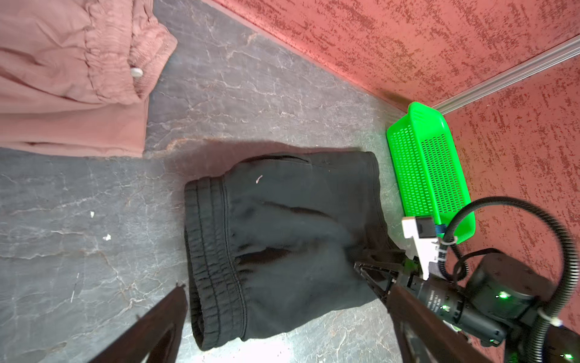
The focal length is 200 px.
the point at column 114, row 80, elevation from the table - 4.3 cm
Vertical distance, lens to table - 31.1 cm
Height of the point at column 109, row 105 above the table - 1.5 cm
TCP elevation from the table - 22.3 cm
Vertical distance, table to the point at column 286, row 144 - 0.0 cm
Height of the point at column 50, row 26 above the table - 3.6 cm
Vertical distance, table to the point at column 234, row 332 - 4.4 cm
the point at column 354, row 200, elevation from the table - 2.3 cm
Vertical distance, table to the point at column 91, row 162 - 0.0 cm
